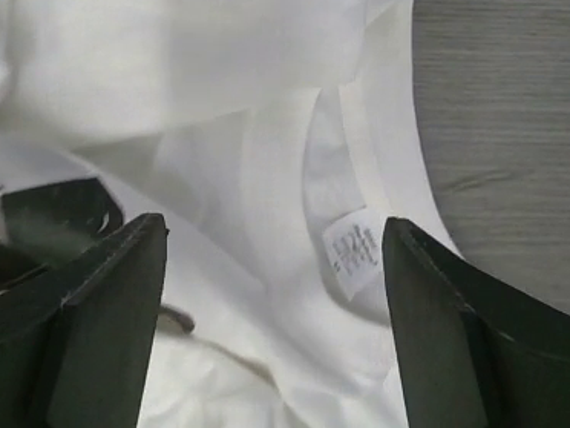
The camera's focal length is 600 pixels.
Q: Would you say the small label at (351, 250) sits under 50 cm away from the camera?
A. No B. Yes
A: B.
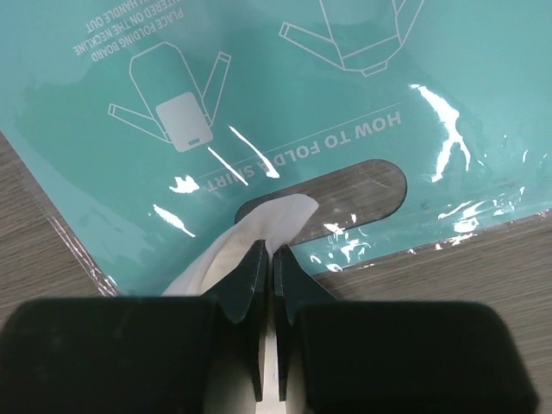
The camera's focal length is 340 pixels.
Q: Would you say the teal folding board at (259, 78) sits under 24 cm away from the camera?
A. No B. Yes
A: B.
